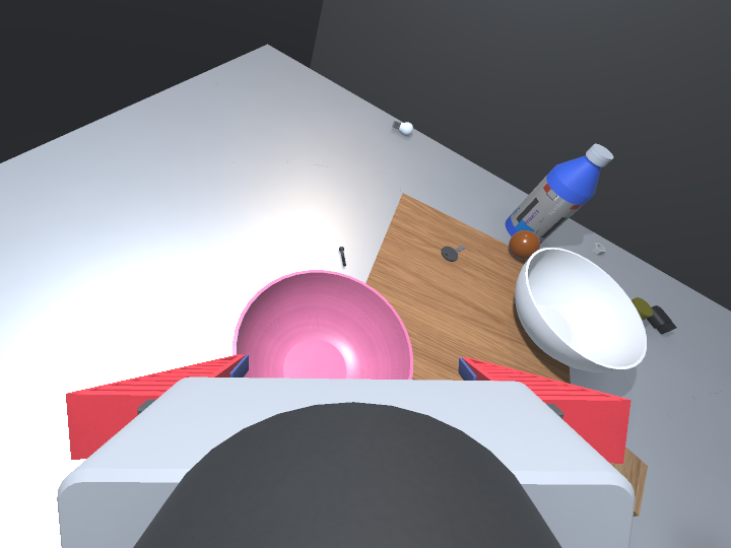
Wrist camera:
To point right at the bolt located at <342, 255>, I need to shift 16 millimetres left and 25 millimetres up.
To point right at the key located at <451, 253>, I need to shift 132 millimetres right and 23 millimetres up.
To point right at the ball located at <524, 244>, I need to shift 240 millimetres right and 35 millimetres up.
To point right at point <440, 270>, I need to shift 111 millimetres right and 2 millimetres up.
To point right at point <261, 141>, I need to shift 134 millimetres left and 180 millimetres up.
Laterally, the bowl located at <322, 330> lies away from the gripper tips by 34 millimetres left.
From the hand's current position, point <549, 300> is to the right.
The scene depth at the ball located at <524, 244> is 517 millimetres.
